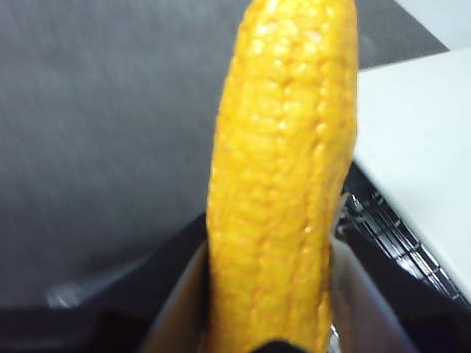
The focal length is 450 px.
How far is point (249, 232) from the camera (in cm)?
10.0
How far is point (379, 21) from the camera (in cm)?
74.2
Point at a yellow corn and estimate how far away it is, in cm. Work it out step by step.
Pixel: (284, 158)
Endpoints: (212, 162), (345, 178)
Apparent span = √((345 − 212)² + (178 − 162)²) = 134 px
Physical span ≈ 3.1 cm
Depth = focal length × physical span ÷ apparent span = 450 × 3.1 ÷ 134 = 10.4 cm
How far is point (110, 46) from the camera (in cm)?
55.8
